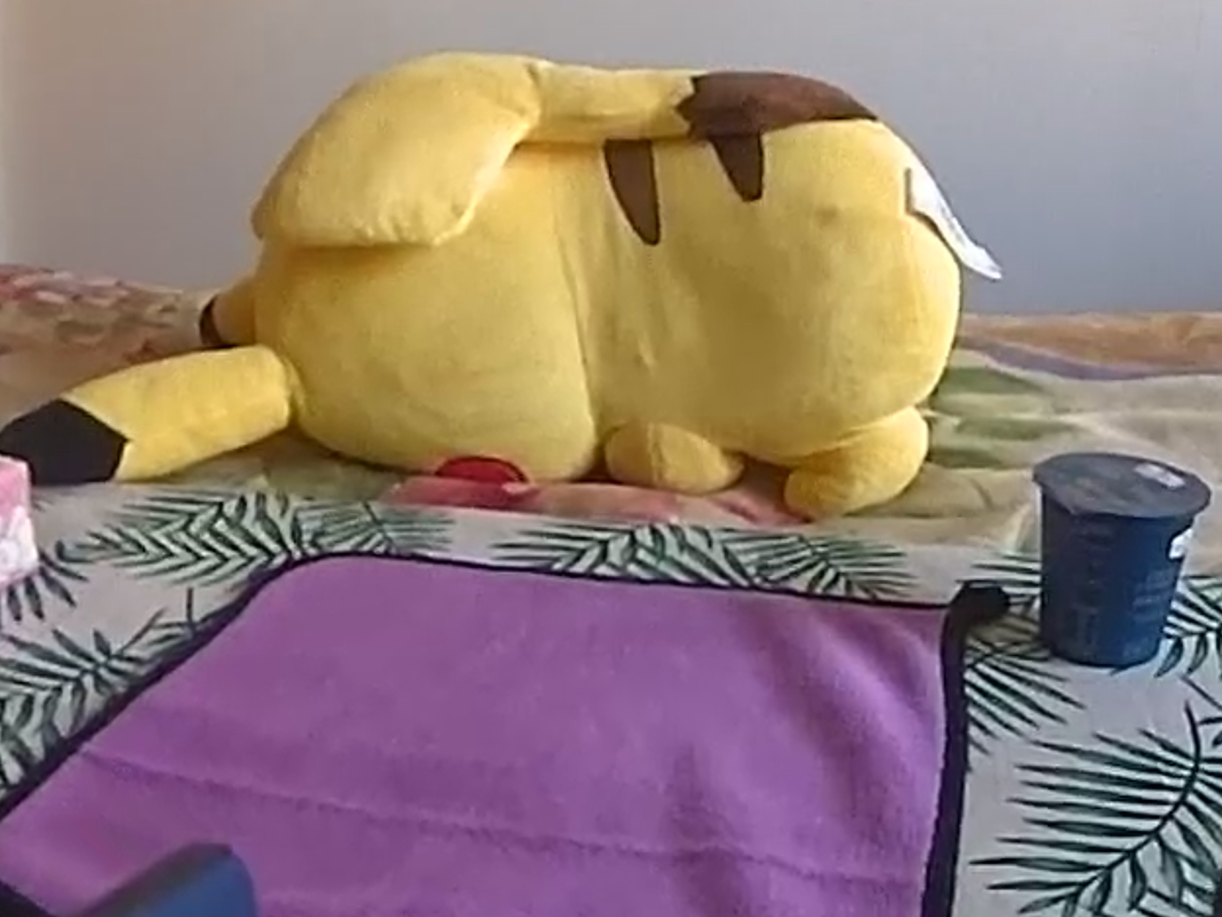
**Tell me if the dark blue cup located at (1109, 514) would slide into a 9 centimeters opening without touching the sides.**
Yes.

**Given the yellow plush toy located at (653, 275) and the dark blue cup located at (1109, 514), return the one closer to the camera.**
Should be the dark blue cup.

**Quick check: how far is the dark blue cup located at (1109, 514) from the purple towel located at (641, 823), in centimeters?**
approx 20.8 centimeters

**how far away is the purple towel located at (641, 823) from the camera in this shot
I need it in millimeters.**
That's 423 millimeters.

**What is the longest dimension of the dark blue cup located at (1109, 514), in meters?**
0.081 meters.

